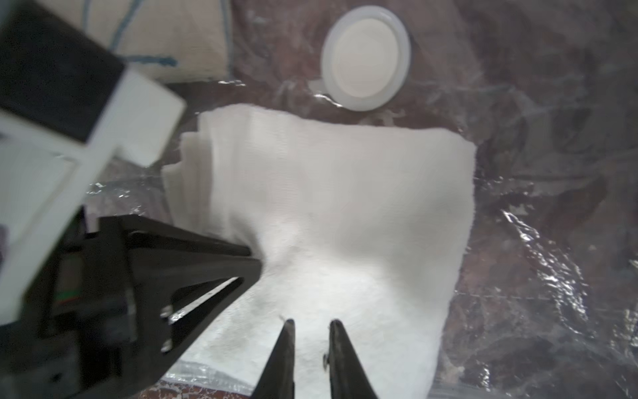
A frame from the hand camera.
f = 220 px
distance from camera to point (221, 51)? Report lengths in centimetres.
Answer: ~17.0 centimetres
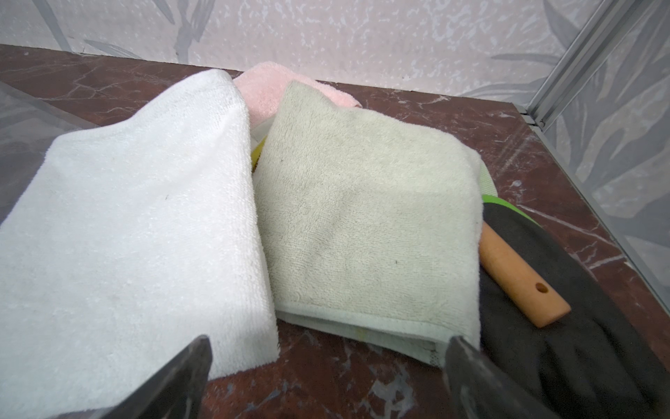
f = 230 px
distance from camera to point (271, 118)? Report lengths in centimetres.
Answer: ~25.4 centimetres
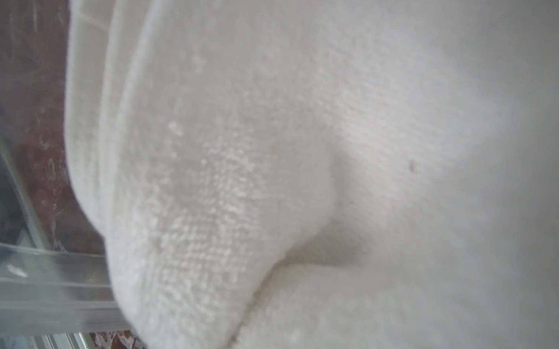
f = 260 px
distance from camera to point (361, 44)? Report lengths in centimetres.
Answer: ~6.7 centimetres
